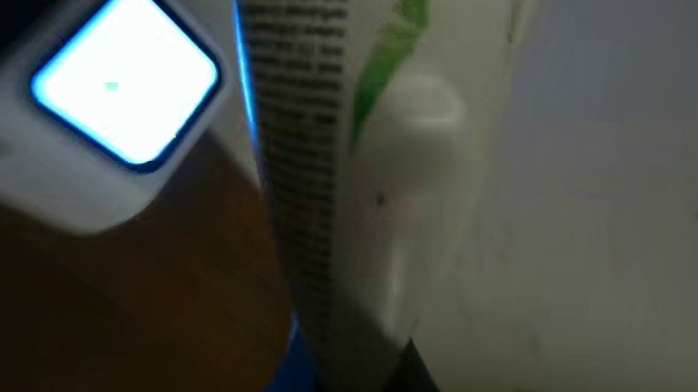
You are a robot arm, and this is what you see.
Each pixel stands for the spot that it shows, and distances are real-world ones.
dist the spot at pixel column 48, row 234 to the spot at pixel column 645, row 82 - 351 millimetres
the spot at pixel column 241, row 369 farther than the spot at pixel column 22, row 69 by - 165 millimetres
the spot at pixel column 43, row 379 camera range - 224 millimetres
